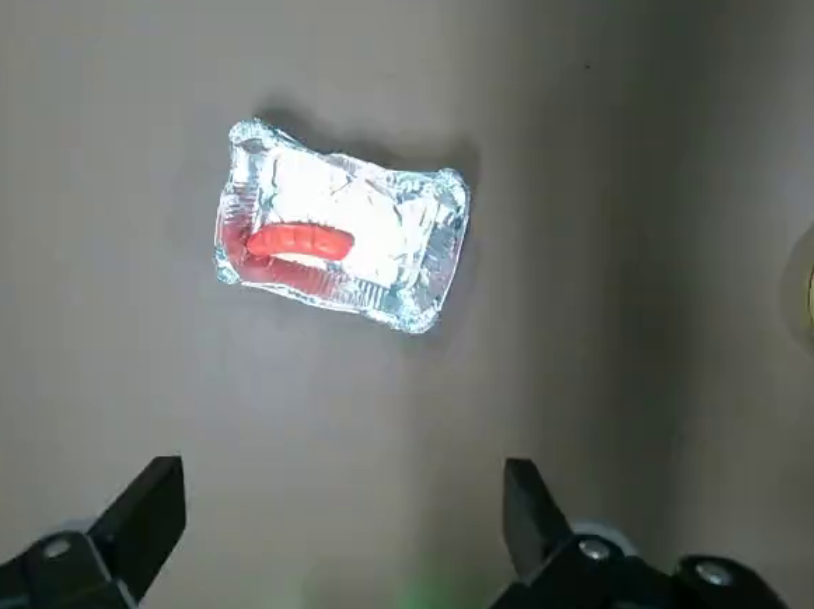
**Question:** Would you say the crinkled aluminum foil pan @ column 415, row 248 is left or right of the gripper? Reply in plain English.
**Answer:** Looks like right.

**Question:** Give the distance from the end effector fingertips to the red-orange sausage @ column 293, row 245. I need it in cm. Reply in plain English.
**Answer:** That's about 39.4 centimetres.

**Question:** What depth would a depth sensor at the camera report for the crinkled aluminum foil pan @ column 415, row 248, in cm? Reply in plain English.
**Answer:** It's 51.9 centimetres away.

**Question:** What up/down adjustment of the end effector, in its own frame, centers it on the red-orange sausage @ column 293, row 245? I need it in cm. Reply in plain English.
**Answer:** Move 4.6 centimetres up.

